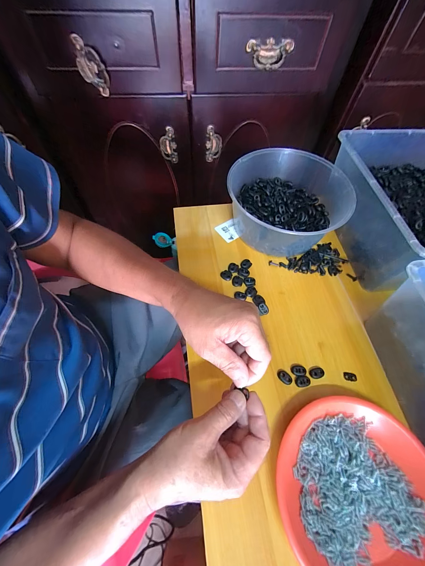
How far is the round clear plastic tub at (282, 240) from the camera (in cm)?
46.7
